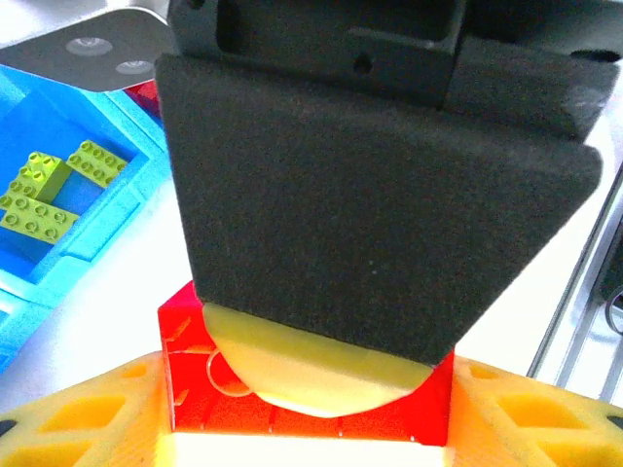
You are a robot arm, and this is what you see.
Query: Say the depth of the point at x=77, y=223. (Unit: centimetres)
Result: 29.5
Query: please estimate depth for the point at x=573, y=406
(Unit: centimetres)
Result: 6.6
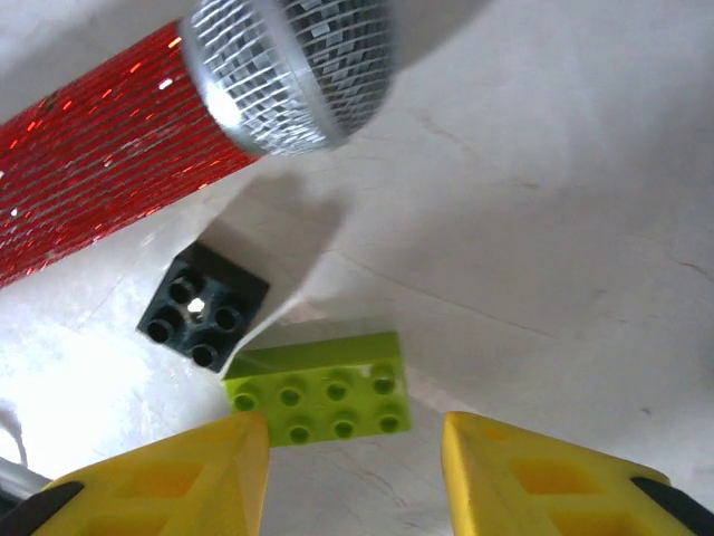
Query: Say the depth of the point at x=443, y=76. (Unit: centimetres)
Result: 13.7
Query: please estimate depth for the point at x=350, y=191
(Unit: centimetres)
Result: 14.9
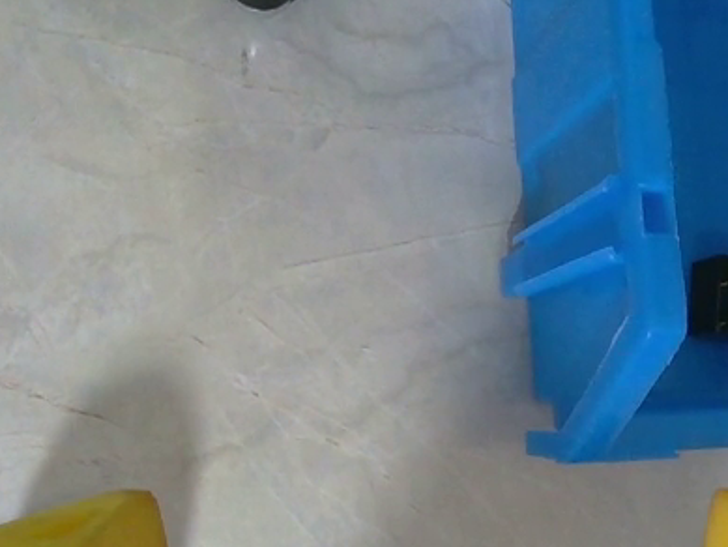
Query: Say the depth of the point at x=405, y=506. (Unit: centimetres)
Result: 26.8
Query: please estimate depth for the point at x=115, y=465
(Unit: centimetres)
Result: 25.6
